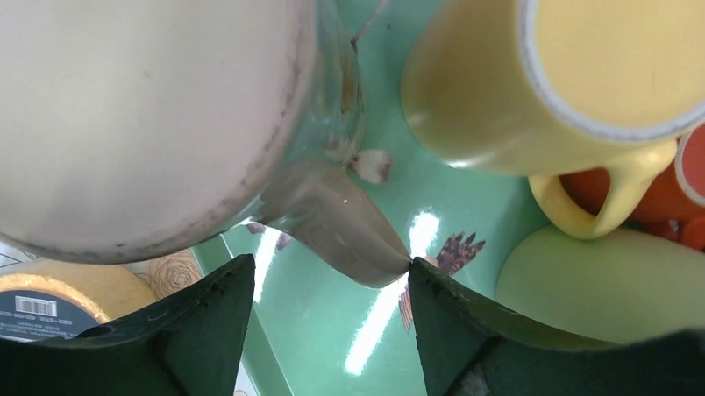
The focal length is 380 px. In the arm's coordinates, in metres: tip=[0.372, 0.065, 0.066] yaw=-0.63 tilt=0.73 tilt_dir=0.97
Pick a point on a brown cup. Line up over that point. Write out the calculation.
Brown cup: pixel (670, 210)
Spot straight below the gripper: (333, 235)
Offset right in the image ≈ 0.131 m
Offset up in the image ≈ 0.021 m
Image right, in the arm's axes = (cos(yaw), sin(yaw)) = (cos(-0.63), sin(-0.63)) = (0.808, -0.589)
Image up, in the arm's axes = (-sin(yaw), cos(yaw)) = (0.589, 0.808)
Move = offset right · image right + offset up · image up = 0.131 · (0.808, -0.589) + 0.021 · (0.589, 0.808) = (0.118, -0.060) m
Target = tip + move = (0.372, 0.065) + (0.118, -0.060) = (0.490, 0.005) m
Distance to move = √(0.118² + (-0.060)²) = 0.132 m
Lined up before moving (within 0.02 m)? 0.132 ≥ 0.02, so no
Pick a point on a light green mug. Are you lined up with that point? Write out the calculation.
Light green mug: pixel (613, 288)
Spot straight below the gripper: (333, 235)
Offset right in the image ≈ 0.102 m
Offset up in the image ≈ -0.005 m
Image right, in the arm's axes = (cos(yaw), sin(yaw)) = (cos(-0.63), sin(-0.63)) = (0.808, -0.589)
Image up, in the arm's axes = (-sin(yaw), cos(yaw)) = (0.589, 0.808)
Move = offset right · image right + offset up · image up = 0.102 · (0.808, -0.589) + (-0.005) · (0.589, 0.808) = (0.079, -0.064) m
Target = tip + move = (0.372, 0.065) + (0.079, -0.064) = (0.451, 0.001) m
Distance to move = √(0.079² + (-0.064)²) = 0.102 m
Lined up (within 0.02 m)? 0.102 ≥ 0.02, so no
